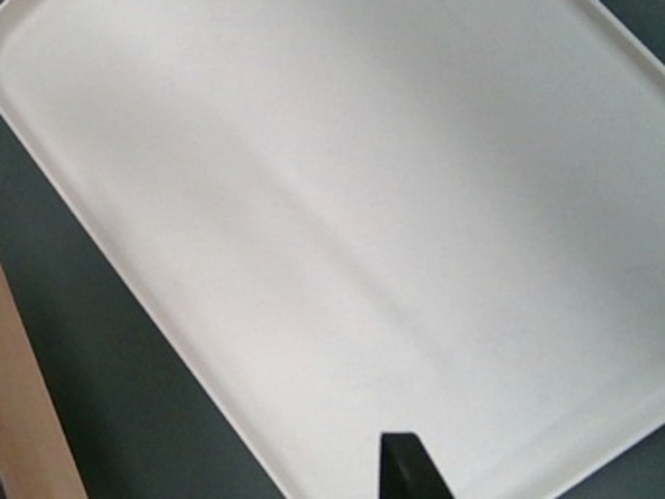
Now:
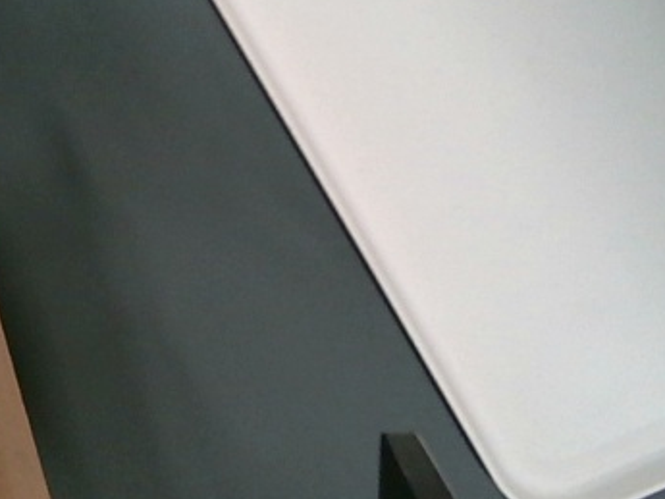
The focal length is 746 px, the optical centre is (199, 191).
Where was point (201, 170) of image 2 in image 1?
[48, 301]
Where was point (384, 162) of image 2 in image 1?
[194, 272]
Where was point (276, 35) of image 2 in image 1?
[90, 176]
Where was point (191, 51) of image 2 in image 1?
[26, 199]
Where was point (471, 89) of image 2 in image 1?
[255, 197]
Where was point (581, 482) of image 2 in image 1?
out of view
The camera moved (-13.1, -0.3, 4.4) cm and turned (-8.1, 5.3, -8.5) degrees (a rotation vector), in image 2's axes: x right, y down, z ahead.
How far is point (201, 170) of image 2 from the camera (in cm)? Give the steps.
Match in image 1: (48, 301)
Lens distortion: small
Corrected for the turn = (48, 301) rotated by (8.1, -5.3, 8.5) degrees = (-31, 167)
Shift in x = -31 - 201 = -232 px
Pixels from centre = -31 - 199 = -230 px
Depth = (focal length · move right - pixels from centre · move ahead) / shift = (746 · (-13.1) - (-230) · 4.4) / (-232) = (-9772.6 - (-1012)) / (-232) = -8760.6 / (-232) = 37.8 cm
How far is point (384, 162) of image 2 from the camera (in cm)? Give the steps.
Match in image 1: (194, 272)
Lens distortion: small
Corrected for the turn = (194, 272) rotated by (8.1, -5.3, 8.5) degrees = (121, 160)
Shift in x = 121 - 384 = -263 px
Pixels from centre = 121 - 199 = -78 px
Depth = (focal length · move right - pixels from centre · move ahead) / shift = (746 · (-13.1) - (-78) · 4.4) / (-263) = (-9772.6 - (-343.2)) / (-263) = -9429.4 / (-263) = 35.9 cm
